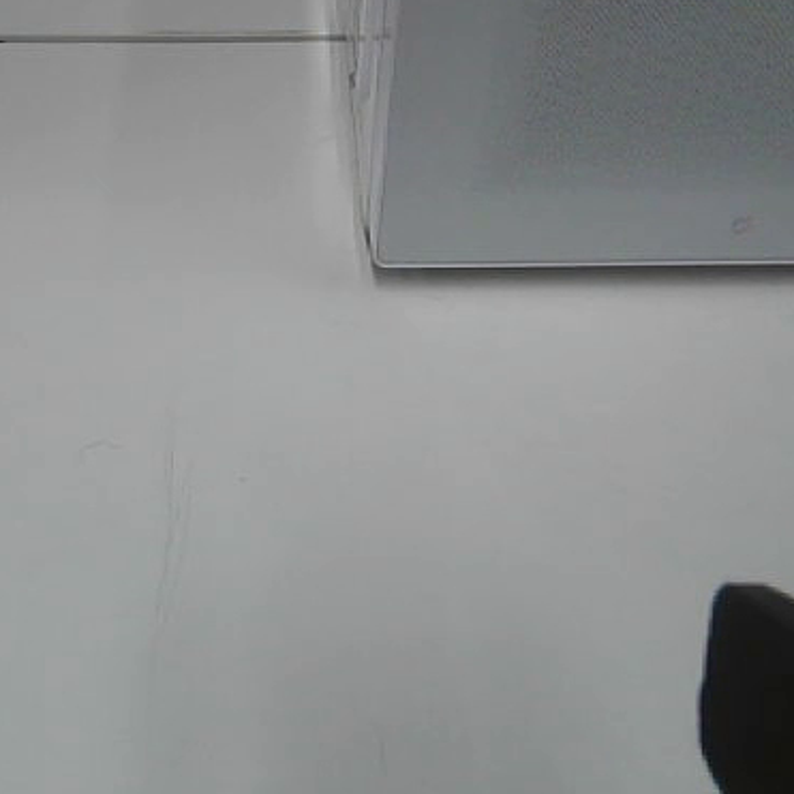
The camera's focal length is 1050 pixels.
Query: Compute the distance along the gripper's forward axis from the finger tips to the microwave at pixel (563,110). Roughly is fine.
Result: 15 inches.
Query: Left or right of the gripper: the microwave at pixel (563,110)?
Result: The answer is right.
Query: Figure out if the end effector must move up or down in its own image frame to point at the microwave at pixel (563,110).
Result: Up from the camera's view.
